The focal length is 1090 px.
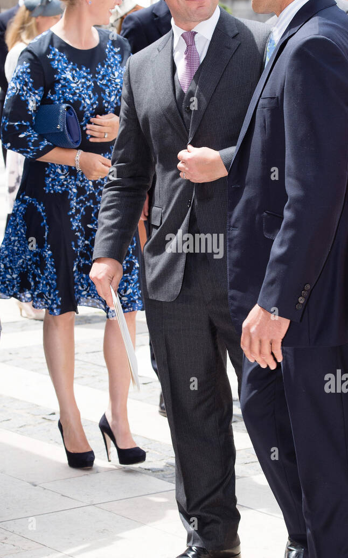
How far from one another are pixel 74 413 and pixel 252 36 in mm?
2024

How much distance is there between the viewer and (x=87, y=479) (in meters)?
4.82

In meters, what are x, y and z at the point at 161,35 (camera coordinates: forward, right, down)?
(6.25, -0.07, -1.40)

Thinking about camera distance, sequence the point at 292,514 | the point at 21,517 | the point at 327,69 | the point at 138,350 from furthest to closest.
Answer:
1. the point at 138,350
2. the point at 21,517
3. the point at 292,514
4. the point at 327,69

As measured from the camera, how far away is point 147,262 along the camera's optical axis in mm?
3842

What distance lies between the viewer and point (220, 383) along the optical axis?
384 centimetres

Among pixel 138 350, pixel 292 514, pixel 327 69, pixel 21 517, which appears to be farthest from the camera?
pixel 138 350

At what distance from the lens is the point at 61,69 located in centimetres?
486

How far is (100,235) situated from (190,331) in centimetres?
52

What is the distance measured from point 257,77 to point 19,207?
169cm

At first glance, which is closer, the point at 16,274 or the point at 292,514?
the point at 292,514

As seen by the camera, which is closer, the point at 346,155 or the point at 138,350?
the point at 346,155

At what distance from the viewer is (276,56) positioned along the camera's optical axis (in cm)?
317

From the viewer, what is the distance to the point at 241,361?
3706 millimetres

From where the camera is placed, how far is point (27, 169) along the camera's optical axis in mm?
4994

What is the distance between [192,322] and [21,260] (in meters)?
1.45

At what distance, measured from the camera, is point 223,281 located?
142 inches

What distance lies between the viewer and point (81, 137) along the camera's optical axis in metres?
4.90

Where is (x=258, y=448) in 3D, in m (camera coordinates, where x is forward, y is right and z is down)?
(3.50, 0.27, 0.55)

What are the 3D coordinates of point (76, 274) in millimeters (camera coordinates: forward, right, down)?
(4935, -441, -21)

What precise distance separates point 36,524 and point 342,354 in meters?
1.67

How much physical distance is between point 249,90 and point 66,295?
1627 millimetres
